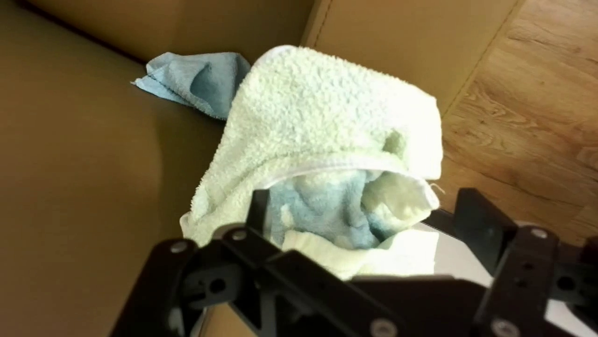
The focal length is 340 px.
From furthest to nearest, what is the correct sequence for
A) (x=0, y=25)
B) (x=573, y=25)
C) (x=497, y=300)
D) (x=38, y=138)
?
(x=573, y=25) → (x=0, y=25) → (x=38, y=138) → (x=497, y=300)

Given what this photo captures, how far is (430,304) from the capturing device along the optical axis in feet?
0.29

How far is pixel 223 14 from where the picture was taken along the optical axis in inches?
17.83

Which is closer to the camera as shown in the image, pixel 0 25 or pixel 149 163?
pixel 149 163

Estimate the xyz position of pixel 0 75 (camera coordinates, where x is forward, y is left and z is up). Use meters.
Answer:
(0.391, 0.343, 0.107)

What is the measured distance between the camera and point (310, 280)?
0.09 meters

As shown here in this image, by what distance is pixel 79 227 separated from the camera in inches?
10.62

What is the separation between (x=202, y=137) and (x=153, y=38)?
0.624 feet

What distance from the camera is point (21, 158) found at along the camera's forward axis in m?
0.30

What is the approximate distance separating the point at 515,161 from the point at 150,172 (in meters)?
0.95

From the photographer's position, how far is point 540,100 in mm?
866

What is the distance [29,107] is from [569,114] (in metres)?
1.09

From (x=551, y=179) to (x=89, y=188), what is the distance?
108.1 centimetres

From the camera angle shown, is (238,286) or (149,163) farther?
(149,163)

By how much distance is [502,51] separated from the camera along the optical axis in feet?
2.75

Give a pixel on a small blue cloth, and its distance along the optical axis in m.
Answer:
(201,80), 0.458 m

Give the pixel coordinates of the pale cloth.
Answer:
(318, 102)

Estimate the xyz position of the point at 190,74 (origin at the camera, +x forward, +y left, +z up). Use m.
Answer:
(0.448, 0.144, 0.124)

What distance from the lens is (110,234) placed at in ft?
0.91
